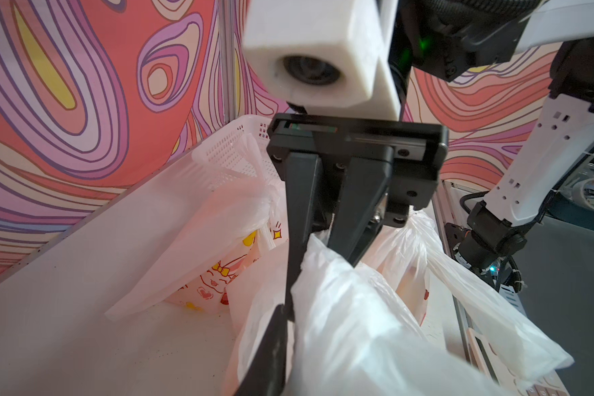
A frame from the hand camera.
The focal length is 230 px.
**Question:** How much more forward travel do the fingers need to be level with the plastic bag at (247, 202)?
**Answer:** About 19.8 cm

**Question:** Left or right: which way must the jaws travel to line up with the plastic bag at (247, 202)?
**Answer:** Left

